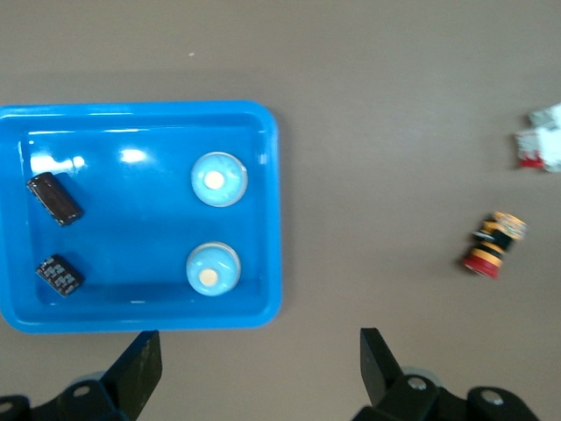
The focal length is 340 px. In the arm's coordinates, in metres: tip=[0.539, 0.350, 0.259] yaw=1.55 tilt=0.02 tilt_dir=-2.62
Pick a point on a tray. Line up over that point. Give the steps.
Tray: pixel (273, 220)
Going straight down, the gripper lands at: (273, 243)
Gap right in the image ≈ 0.001 m
Gap up in the image ≈ 0.028 m
Image right, in the arm's axes = (cos(yaw), sin(yaw)) = (cos(1.55), sin(1.55)) = (0.021, 1.000)
Image up, in the arm's axes = (-sin(yaw), cos(yaw)) = (-1.000, 0.021)
Move = gap right × image right + gap up × image up = 0.001 × (0.021, 1.000) + 0.028 × (-1.000, 0.021) = (-0.028, 0.002) m
New position = tip + move = (0.539, 0.350) + (-0.028, 0.002) = (0.511, 0.352) m
Length of the move = √((-0.028)² + 0.002²) = 0.028 m
Lined up before the move (within 0.02 m)? 0.028 ≥ 0.02, so no
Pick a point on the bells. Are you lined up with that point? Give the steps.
Bells: pixel (220, 179)
Going straight down, the gripper lands at: (273, 243)
Gap right in the image ≈ -0.056 m
Gap up in the image ≈ 0.076 m
Image right, in the arm's axes = (cos(yaw), sin(yaw)) = (cos(1.55), sin(1.55)) = (0.021, 1.000)
Image up, in the arm's axes = (-sin(yaw), cos(yaw)) = (-1.000, 0.021)
Move = gap right × image right + gap up × image up = -0.056 × (0.021, 1.000) + 0.076 × (-1.000, 0.021) = (-0.077, -0.054) m
New position = tip + move = (0.539, 0.350) + (-0.077, -0.054) = (0.462, 0.296) m
Length of the move = √((-0.077)² + (-0.054)²) = 0.094 m
Lined up (within 0.02 m)? 0.094 ≥ 0.02, so no
